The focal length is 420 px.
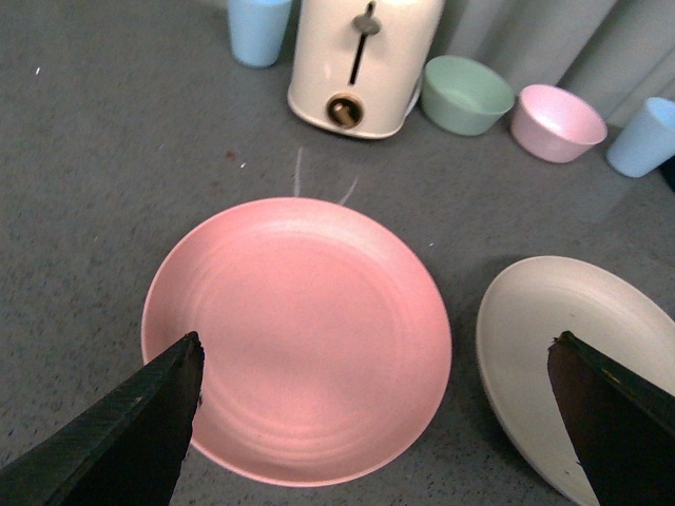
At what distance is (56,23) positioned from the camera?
1.649 ft

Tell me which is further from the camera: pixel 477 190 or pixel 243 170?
pixel 477 190

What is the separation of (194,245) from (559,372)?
0.289m

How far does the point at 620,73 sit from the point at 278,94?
0.472 meters

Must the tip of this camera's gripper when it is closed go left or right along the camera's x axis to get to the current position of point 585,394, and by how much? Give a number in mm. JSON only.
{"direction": "right", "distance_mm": 43}

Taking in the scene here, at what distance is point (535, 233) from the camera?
45.8cm

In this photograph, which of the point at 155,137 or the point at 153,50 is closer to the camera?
the point at 155,137

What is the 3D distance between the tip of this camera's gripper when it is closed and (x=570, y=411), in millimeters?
45

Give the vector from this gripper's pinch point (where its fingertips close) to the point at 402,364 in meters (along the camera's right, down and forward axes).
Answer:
(0.041, 0.058, 0.218)

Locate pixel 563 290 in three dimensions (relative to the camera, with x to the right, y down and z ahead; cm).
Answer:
(21.9, 3.0, 40.3)

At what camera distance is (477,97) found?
57.8cm

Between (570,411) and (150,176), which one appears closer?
(570,411)

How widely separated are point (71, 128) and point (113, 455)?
437 millimetres

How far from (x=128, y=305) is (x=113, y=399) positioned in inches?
10.28

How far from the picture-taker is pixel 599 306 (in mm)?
404

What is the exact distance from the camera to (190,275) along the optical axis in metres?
0.325

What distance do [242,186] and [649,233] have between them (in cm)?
48.2

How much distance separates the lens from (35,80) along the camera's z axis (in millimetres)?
435

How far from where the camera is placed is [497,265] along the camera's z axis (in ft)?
1.370

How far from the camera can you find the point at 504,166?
0.523m

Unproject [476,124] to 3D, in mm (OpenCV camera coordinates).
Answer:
(172, -166, 517)

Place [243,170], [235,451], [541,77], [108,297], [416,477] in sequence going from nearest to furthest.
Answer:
[235,451] → [416,477] → [108,297] → [243,170] → [541,77]

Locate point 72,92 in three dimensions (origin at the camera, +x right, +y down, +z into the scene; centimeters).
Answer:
(-27.7, -17.5, 43.6)

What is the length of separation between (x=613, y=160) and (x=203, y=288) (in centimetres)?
56.3

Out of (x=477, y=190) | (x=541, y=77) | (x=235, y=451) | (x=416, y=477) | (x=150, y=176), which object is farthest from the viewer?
(x=541, y=77)

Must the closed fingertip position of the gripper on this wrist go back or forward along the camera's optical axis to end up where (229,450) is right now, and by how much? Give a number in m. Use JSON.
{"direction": "forward", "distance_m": 0.152}

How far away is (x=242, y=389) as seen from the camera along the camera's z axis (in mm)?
286
